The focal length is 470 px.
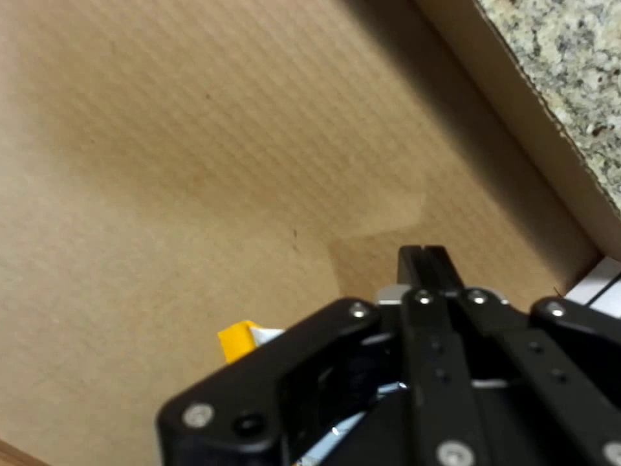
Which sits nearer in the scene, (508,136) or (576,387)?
(576,387)

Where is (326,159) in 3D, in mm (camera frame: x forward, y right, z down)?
(240, 9, -37)

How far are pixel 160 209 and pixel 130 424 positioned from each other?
12.4 cm

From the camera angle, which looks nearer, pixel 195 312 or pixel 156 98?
pixel 156 98

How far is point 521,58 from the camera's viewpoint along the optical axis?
0.238 m

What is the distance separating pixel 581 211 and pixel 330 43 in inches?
6.64

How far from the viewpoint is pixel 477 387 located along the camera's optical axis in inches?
3.70

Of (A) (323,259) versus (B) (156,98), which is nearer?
(B) (156,98)

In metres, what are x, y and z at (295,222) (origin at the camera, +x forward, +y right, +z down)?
(0.247, -0.008, -0.005)

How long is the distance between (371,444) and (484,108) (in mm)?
209

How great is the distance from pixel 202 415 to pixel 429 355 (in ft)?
0.147

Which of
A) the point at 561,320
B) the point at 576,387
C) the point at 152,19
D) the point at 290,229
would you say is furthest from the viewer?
the point at 290,229

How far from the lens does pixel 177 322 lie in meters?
0.254

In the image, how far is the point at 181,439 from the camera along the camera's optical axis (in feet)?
0.266

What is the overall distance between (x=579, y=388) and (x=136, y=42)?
0.212 metres

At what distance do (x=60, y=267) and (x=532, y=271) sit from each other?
257 millimetres

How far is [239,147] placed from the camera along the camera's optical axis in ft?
0.763

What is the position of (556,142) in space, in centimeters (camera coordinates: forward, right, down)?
(23.6, 12.6, -4.7)

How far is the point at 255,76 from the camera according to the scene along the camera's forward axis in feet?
0.734

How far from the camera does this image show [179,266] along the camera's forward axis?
0.245 metres

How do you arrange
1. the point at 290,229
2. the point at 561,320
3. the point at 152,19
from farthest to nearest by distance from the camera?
the point at 290,229 → the point at 152,19 → the point at 561,320

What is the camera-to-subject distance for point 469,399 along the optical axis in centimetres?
8.1

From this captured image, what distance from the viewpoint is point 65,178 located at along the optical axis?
22.5 cm
